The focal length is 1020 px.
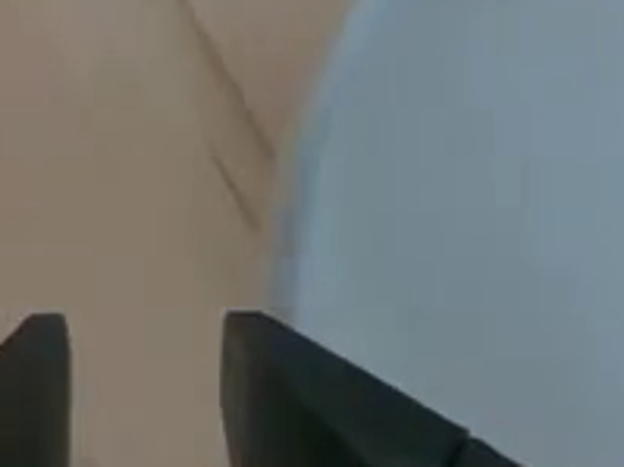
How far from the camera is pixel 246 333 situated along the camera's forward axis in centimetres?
10.2

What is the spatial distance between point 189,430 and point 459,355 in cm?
5.1

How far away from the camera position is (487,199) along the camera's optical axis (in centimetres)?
18.0

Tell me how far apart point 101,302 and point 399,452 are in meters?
0.116

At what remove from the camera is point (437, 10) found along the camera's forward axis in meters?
0.164

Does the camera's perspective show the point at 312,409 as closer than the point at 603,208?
Yes

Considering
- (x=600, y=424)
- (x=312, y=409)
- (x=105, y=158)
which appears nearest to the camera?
(x=312, y=409)

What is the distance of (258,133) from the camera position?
18.3cm

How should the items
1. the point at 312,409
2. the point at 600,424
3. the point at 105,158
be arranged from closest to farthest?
the point at 312,409 < the point at 105,158 < the point at 600,424

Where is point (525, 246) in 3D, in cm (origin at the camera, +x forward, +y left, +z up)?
(18.7, -3.4, -0.2)

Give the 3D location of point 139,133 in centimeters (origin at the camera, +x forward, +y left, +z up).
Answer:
(17.8, 3.0, 1.8)

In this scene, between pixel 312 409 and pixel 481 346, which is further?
pixel 481 346

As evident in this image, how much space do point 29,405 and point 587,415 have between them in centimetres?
14.0

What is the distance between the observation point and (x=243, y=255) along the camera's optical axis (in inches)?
7.41

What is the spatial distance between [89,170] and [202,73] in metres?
0.026

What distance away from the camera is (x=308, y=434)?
0.084m

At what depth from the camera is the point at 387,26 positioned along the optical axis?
16.0 cm

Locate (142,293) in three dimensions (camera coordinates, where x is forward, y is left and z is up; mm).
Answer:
(185, 31, -11)

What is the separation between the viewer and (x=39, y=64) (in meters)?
0.171

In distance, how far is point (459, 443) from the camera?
0.262 feet

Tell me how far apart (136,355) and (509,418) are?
65 millimetres

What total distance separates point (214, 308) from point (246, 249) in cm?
1.2
